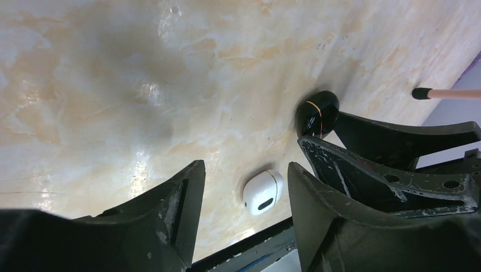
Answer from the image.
Is the gripper pointing at the white charging case at pixel <262, 189> tightly enough, meaning within 0.049 m?
Options: Yes | No
Answer: No
how far do the fingers have to go forward to get to the white charging case at pixel <262, 189>
Options: 0.132 m | 0.031 m | 0.064 m
Answer: 0.031 m
